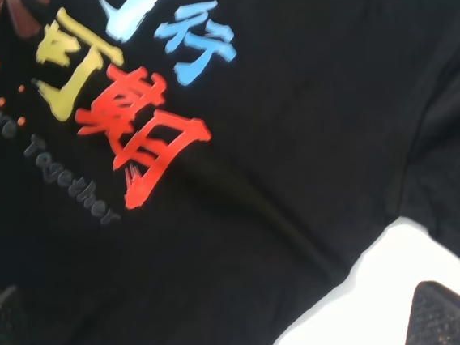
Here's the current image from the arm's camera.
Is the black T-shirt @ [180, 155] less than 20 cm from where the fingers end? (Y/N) Y
